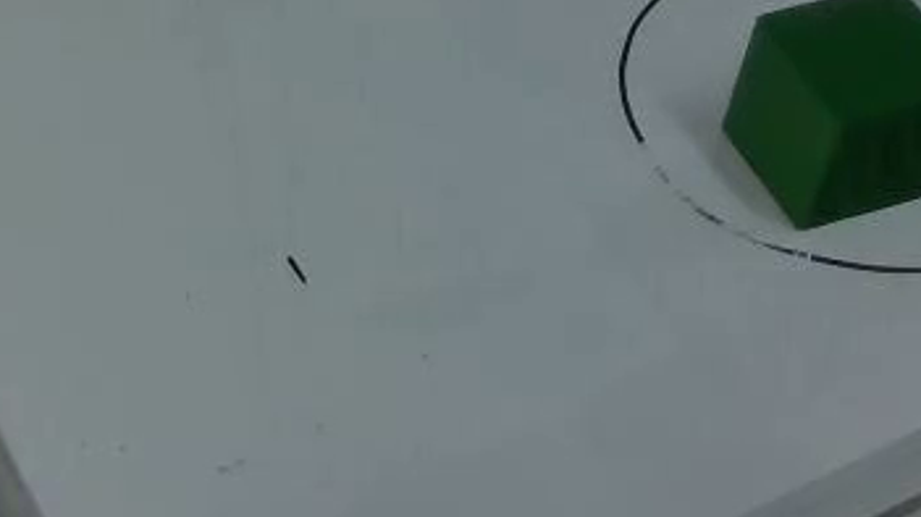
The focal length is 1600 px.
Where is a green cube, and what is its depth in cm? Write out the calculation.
Position in the image: (854, 98)
Edges: (827, 1), (881, 207)
Size in the image = √((881 − 827)² + (207 − 1)²) = 213 px
Physical size ≈ 6.6 cm
Depth = focal length × physical size / size in the image = 1600 × 6.6 / 213 = 49.6 cm
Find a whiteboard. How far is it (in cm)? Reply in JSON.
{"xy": [381, 355], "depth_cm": 48.5}
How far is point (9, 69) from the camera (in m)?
0.577
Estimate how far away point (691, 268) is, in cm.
50.3
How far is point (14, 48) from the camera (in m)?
0.584
